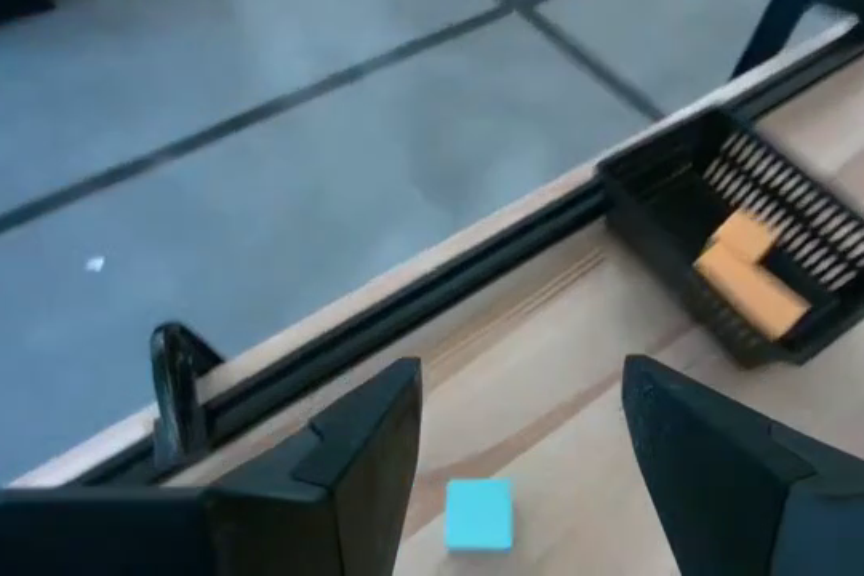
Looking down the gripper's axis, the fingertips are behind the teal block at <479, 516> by 9.0 cm.
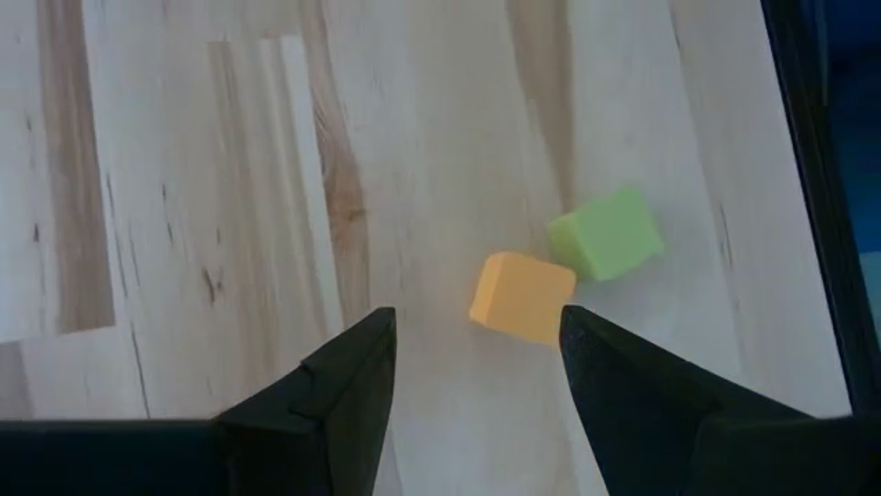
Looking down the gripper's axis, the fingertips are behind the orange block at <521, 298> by 5.4 cm.
